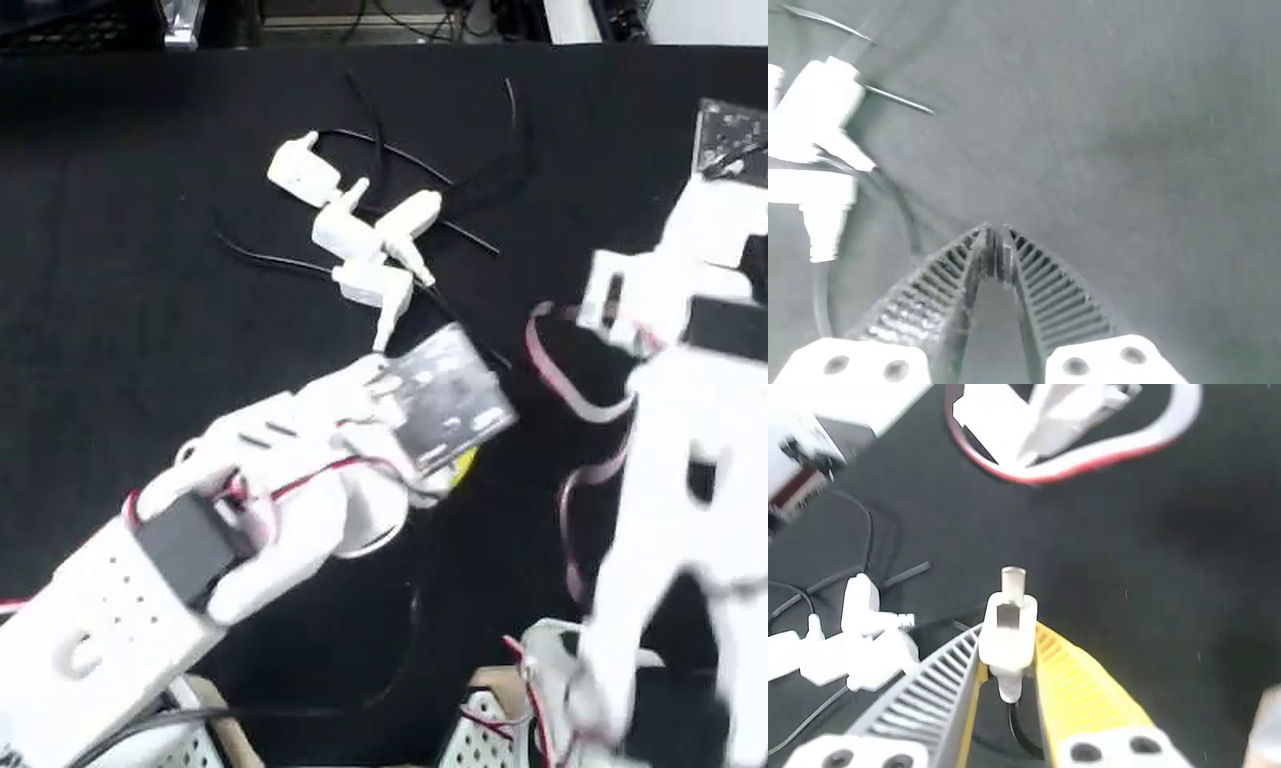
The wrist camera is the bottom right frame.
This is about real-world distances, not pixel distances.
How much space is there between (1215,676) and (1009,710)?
0.487ft

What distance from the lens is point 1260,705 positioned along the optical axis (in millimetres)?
242

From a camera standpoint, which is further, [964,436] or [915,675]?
[964,436]

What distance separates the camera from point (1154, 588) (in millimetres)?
298

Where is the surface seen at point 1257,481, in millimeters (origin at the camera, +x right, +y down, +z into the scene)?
(218, -82, 331)

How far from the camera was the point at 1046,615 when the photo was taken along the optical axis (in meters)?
0.305

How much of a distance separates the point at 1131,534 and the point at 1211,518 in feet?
0.225

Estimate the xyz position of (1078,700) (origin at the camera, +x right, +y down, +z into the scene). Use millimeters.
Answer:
(15, 32, 91)

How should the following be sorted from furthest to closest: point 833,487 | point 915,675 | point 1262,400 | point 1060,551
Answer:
point 833,487
point 1262,400
point 1060,551
point 915,675

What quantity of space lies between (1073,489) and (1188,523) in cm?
11.2

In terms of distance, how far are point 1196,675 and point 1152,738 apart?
214 mm

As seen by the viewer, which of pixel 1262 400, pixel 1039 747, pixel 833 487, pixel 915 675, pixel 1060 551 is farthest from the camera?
pixel 833 487

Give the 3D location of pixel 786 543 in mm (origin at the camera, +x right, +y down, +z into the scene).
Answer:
(-260, -32, 414)

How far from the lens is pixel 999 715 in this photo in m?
0.271

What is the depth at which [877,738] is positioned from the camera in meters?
0.073

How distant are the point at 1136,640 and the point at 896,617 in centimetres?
19.9

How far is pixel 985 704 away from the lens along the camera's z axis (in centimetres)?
27.7

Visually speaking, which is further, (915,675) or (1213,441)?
(1213,441)

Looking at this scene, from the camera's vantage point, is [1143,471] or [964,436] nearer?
[1143,471]

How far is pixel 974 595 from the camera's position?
329mm

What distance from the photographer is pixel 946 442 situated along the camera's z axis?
44.8cm

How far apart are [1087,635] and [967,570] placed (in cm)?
12.7

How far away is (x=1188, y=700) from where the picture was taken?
252mm
